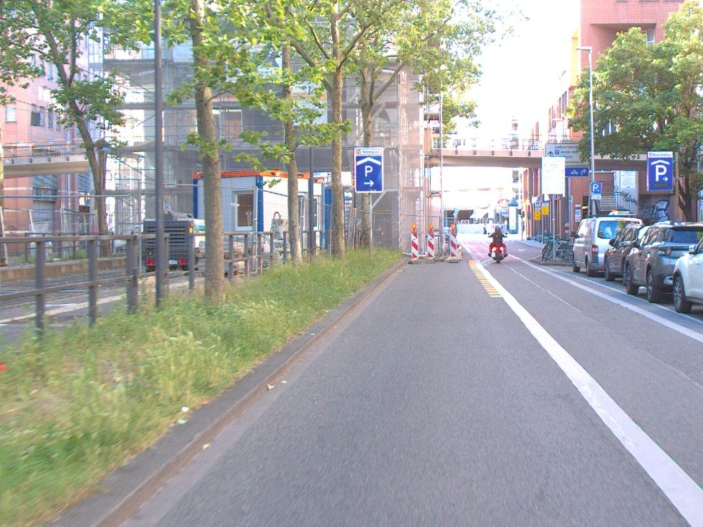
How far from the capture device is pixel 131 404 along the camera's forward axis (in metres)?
7.34

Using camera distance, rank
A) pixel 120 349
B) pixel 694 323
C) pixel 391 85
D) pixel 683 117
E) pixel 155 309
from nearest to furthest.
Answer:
pixel 120 349 < pixel 155 309 < pixel 694 323 < pixel 683 117 < pixel 391 85

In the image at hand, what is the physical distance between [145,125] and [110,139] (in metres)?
6.00

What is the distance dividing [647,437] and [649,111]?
35241 mm

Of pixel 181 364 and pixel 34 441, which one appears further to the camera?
pixel 181 364

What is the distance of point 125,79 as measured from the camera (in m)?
49.8

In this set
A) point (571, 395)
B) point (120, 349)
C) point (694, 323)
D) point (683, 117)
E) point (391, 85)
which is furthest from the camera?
point (391, 85)

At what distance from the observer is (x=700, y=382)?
9.90m

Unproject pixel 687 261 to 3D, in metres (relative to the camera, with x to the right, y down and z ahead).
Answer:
(6.16, -0.02, 17.90)

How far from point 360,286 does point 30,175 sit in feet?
140

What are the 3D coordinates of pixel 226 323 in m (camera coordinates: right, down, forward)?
(-1.38, 0.64, 11.41)

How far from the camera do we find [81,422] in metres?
6.61

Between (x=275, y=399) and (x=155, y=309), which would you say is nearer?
(x=275, y=399)

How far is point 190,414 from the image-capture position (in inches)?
309

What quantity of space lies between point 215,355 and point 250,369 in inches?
48.7

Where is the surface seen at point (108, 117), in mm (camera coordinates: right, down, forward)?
(-10348, -5977, 44023)

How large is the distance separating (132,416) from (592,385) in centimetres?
489

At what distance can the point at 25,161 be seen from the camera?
59.3m

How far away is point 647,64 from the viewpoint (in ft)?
136

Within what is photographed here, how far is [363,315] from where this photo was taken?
17575mm

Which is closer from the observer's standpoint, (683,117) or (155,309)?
(155,309)

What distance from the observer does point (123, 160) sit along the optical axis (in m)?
49.9

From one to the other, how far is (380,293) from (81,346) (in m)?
13.9
